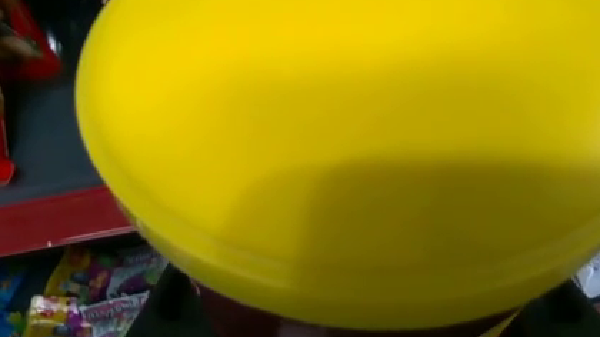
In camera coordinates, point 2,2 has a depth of 17.6 in.
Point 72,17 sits 19.5 in from the camera.
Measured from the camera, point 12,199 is 13.3 in away.
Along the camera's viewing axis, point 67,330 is 27.2 in out.
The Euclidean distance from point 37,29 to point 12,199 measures 8.3 in.
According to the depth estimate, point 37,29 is 18.4 in from the camera.
